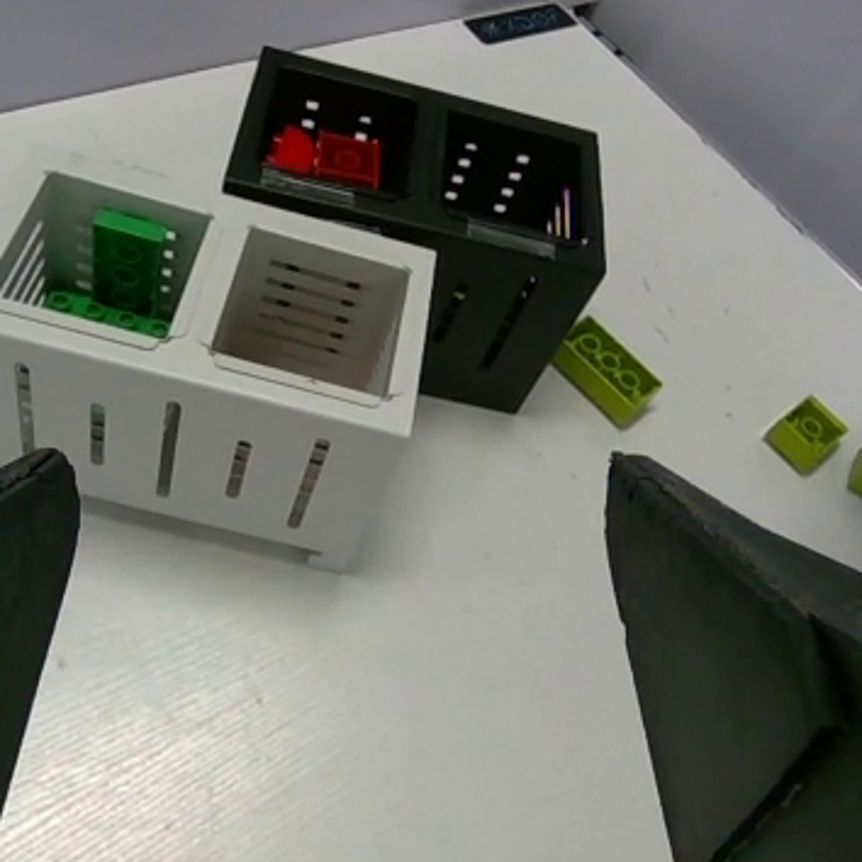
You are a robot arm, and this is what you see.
(1) What lateral correction lines the TCP up with the black container at 483,186, in centimetres? Leave out the unit. Count right as positive.
Solution: 6.7
(2) The black container at 483,186 is how far from the camera, in centimetres? Leave out the unit.
Solution: 55.2
